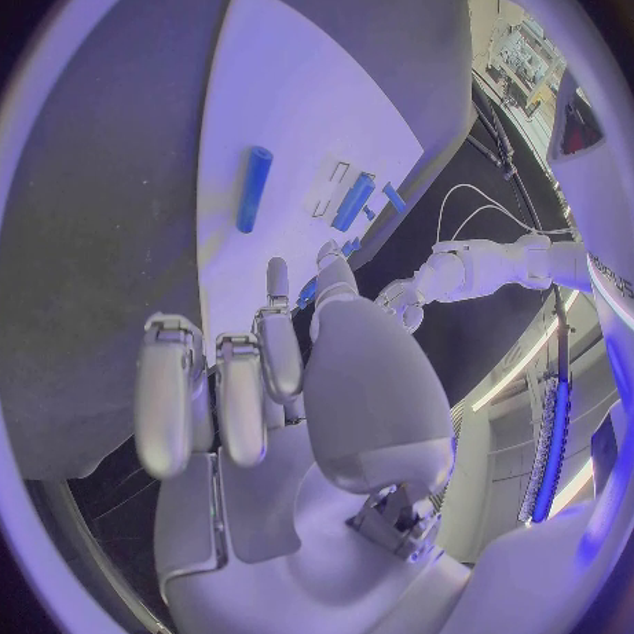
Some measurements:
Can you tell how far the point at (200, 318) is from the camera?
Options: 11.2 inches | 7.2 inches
7.2 inches
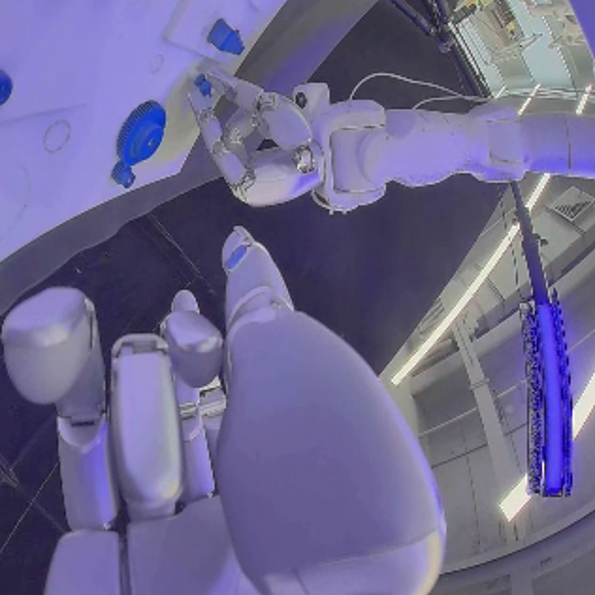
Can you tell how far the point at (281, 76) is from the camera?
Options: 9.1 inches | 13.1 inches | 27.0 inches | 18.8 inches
18.8 inches
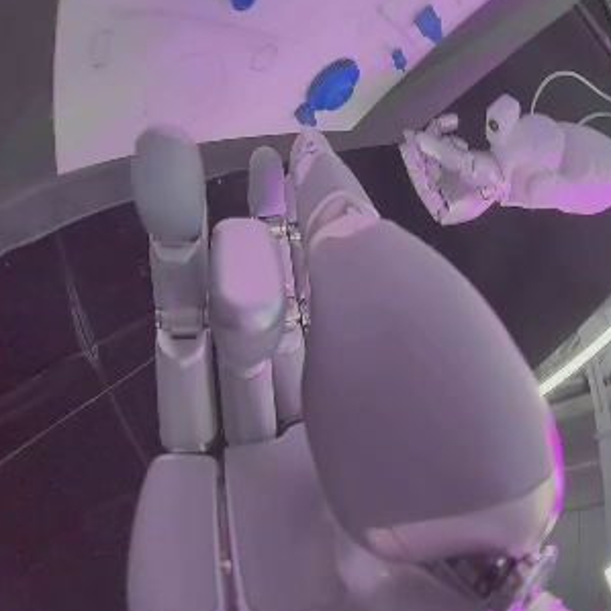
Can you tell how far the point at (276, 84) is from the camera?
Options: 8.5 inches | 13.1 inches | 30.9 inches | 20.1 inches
8.5 inches
